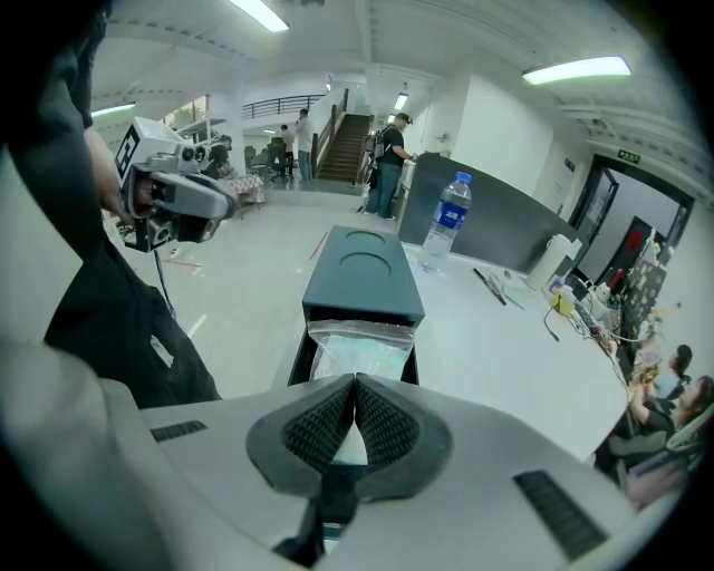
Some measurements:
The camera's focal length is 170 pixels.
(1) farther from camera: the point at (x=300, y=144) than the point at (x=252, y=213)? Yes or no?
Solution: Yes.
(2) I'd like the distance from the camera to the point at (x=479, y=258). Measure in metres.
Solution: Approximately 0.46 m.
(3) hey which is further back, the point at (x=415, y=137) or the point at (x=307, y=257)
Solution: The point at (x=415, y=137).
